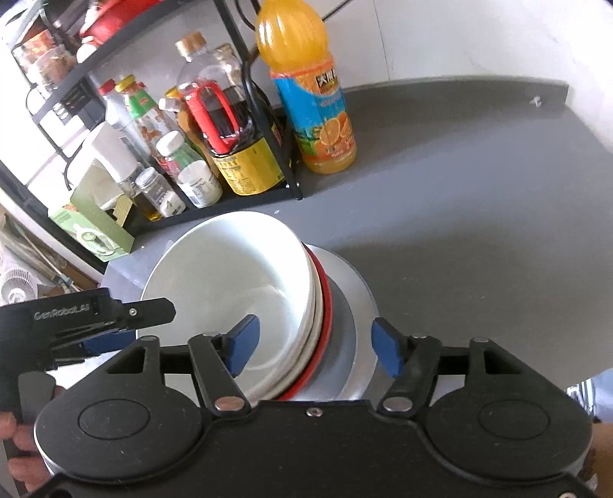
What distance is the point at 478,32 from the camera at, in metres? -> 0.314 metres
the depth at the orange juice bottle, in metres? -> 0.290 metres
